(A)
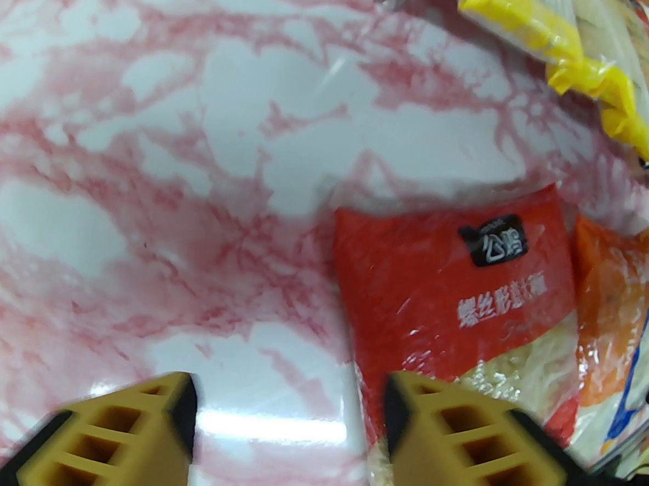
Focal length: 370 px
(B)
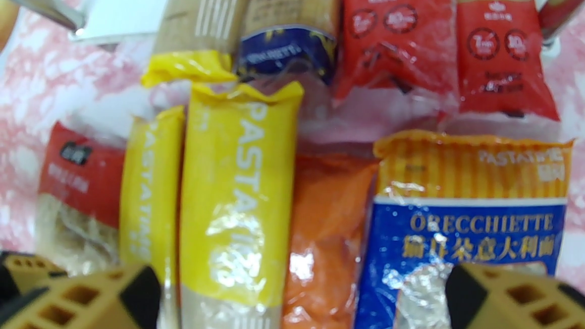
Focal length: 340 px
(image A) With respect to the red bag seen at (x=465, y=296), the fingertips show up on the left side of the frame.
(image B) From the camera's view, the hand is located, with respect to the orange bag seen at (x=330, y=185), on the left.
